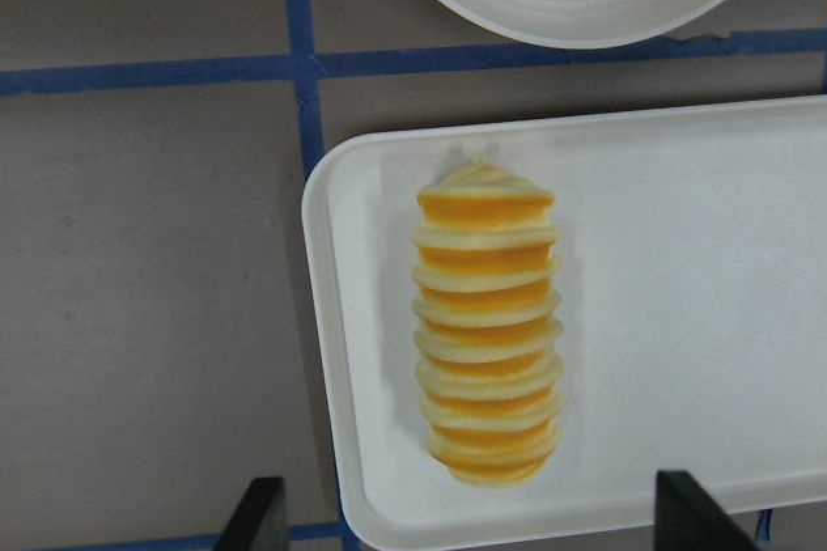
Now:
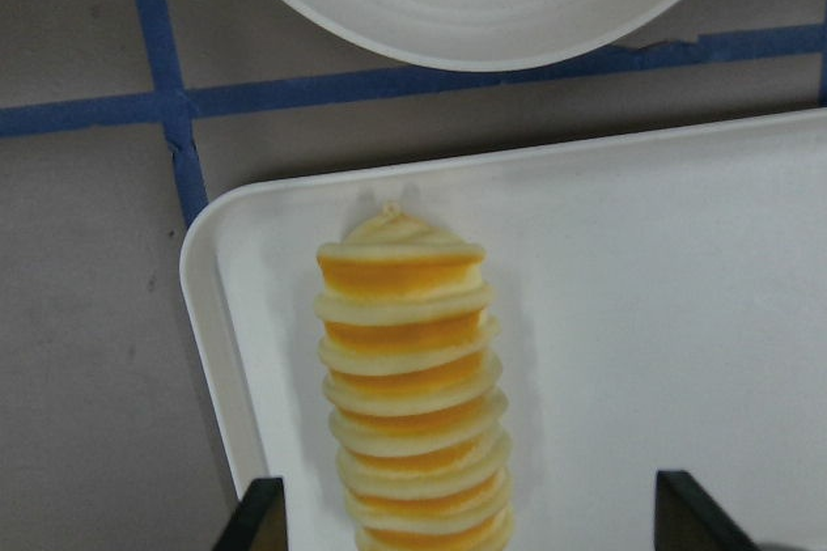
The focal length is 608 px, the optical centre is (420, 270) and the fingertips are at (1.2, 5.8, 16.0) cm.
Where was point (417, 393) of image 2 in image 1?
[498, 309]
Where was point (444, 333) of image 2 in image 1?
[524, 259]
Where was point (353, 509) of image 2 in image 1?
[430, 412]
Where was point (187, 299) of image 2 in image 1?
[306, 230]
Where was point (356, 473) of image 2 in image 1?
[437, 379]
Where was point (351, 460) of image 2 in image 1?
[433, 369]
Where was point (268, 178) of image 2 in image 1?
[380, 130]
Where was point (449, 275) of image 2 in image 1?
[530, 213]
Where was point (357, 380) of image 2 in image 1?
[449, 296]
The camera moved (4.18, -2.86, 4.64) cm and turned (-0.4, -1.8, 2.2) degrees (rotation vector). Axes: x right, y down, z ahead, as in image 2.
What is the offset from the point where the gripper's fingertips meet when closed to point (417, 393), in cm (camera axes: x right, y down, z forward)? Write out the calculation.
In image 1: (498, 309)
Lens distortion: small
Corrected for the turn = (498, 309) rotated by (0.4, 1.8, -2.2) degrees = (519, 302)
Disparity in x = 519 - 417 = 102 px
Pixels from centre = 519 - 420 = 99 px
Depth = (focal length × move right - pixels from centre × move ahead) / disparity = (608 × 4.18 - 99 × 4.64) / 102 = (2541.44 - 459.36) / 102 = 2082.08 / 102 = 20.4 cm
Right of the camera = (x - centre x) × depth / focal length = (417 - 420) × 20.4 / 608 = -0.1 cm
Down from the camera = (y - centre y) × depth / focal length = (393 - 270) × 20.4 / 608 = 4.1 cm
From the fingertips = (right, down, depth) - fingertips = (-0.1, 4.1, 20.4) - (1.2, 5.8, 16.0) = (-1.3, -1.7, 4.4) cm
Would the fingertips close on that exact spot? no
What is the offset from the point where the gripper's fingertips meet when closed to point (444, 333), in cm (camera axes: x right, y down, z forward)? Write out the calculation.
In image 1: (524, 259)
Lens distortion: small
Corrected for the turn = (524, 259) rotated by (0.4, 1.8, -2.2) degrees = (543, 250)
Disparity in x = 543 - 444 = 99 px
Pixels from centre = 543 - 420 = 123 px
Depth = (focal length × move right - pixels from centre × move ahead) / disparity = (608 × 4.18 - 123 × 4.64) / 99 = (2541.44 - 570.72) / 99 = 1970.72 / 99 = 19.9 cm
Right of the camera = (x - centre x) × depth / focal length = (444 - 420) × 19.9 / 608 = 0.8 cm
Down from the camera = (y - centre y) × depth / focal length = (333 - 270) × 19.9 / 608 = 2.1 cm
From the fingertips = (right, down, depth) - fingertips = (0.8, 2.1, 19.9) - (1.2, 5.8, 16.0) = (-0.4, -3.7, 3.9) cm
Would the fingertips close on that exact spot? no
